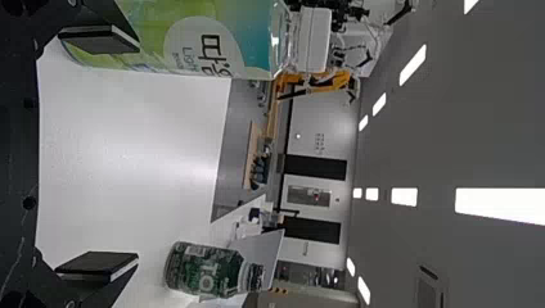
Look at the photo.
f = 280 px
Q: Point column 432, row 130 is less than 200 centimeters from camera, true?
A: No.
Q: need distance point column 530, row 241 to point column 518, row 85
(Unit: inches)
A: Estimated: 52.6 inches.
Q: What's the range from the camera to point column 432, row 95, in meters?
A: I'd say 3.913 meters.
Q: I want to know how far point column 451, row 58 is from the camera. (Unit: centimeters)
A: It's about 355.2 centimeters away.
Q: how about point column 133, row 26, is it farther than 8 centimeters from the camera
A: Yes.
